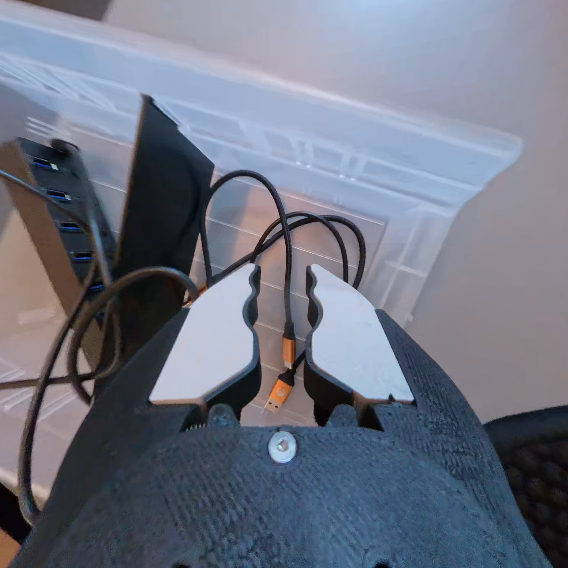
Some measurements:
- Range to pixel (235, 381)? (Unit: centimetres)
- Around 6.7 centimetres.
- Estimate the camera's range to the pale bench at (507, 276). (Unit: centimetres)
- 16.4 centimetres, roughly.
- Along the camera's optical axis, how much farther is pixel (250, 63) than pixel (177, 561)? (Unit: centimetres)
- Approximately 12.8 centimetres.
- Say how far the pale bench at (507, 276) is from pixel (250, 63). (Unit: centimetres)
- That's roughly 23.1 centimetres.
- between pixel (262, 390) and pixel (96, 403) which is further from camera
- That's pixel (262, 390).
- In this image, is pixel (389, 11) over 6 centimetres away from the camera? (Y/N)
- Y
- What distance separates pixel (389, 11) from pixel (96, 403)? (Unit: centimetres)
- Approximately 24.5 centimetres.
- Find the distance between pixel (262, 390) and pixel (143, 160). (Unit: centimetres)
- Roughly 18.7 centimetres.
